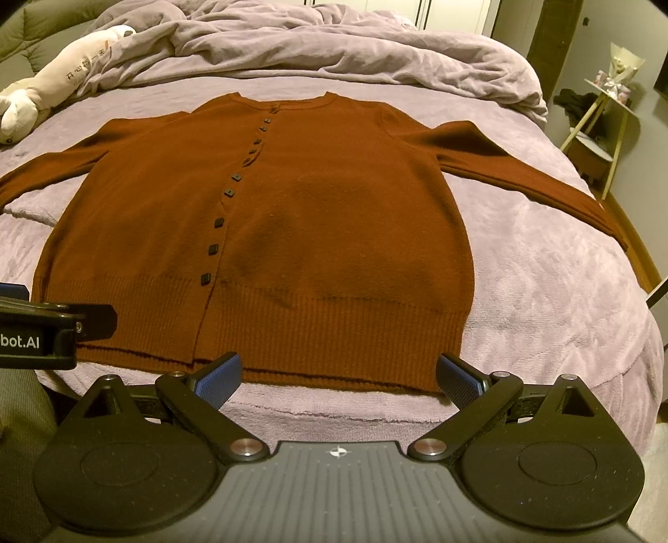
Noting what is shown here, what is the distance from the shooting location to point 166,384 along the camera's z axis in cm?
7.6

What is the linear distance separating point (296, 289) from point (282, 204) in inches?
3.51

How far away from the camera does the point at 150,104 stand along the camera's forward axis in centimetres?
51.7

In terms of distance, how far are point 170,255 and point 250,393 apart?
0.467 ft

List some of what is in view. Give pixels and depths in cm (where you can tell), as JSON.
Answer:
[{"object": "white plush toy", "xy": [54, 75]}, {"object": "small side table", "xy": [617, 152]}, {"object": "bunched duvet", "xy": [334, 46], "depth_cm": 60.2}]

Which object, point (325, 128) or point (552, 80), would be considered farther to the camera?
point (552, 80)

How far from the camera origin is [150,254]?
0.825ft

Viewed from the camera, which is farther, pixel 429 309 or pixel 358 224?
pixel 358 224

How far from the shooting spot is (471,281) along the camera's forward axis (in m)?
0.251

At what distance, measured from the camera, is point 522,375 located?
0.229 metres

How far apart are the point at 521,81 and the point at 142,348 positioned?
39.41 inches

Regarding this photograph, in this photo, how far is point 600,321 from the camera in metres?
0.261

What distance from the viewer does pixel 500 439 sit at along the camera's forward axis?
51mm

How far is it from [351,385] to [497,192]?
31.3 cm

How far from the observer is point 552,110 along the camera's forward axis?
5.877 feet

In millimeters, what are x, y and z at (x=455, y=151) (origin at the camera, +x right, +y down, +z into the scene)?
(176, -195, 417)

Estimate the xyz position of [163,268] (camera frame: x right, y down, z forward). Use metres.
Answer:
(-0.155, -0.011, 0.246)

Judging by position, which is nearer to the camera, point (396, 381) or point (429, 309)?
point (396, 381)
